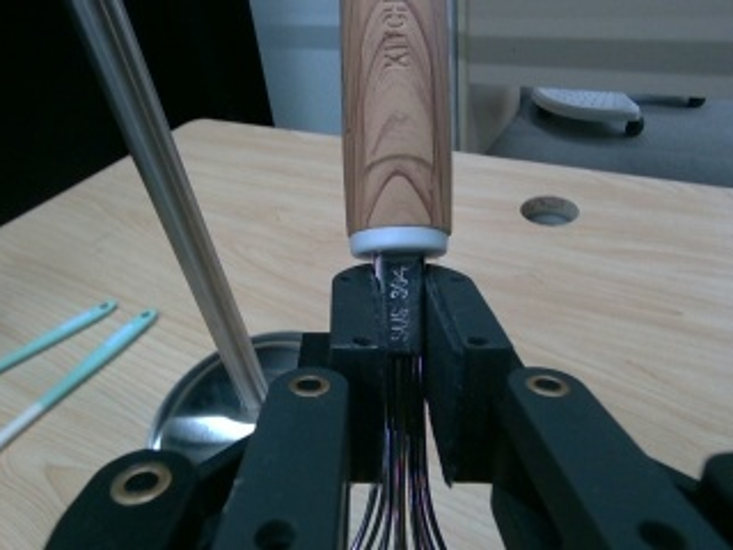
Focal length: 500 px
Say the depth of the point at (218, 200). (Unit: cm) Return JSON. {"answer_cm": 54}
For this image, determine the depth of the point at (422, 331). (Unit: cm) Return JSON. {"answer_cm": 10}
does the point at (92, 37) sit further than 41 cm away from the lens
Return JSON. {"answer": false}
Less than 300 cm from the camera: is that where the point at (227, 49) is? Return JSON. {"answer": true}
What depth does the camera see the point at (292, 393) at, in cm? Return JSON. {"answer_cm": 7}
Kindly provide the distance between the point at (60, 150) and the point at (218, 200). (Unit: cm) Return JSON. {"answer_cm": 122}
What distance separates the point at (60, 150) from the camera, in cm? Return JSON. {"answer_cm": 146}
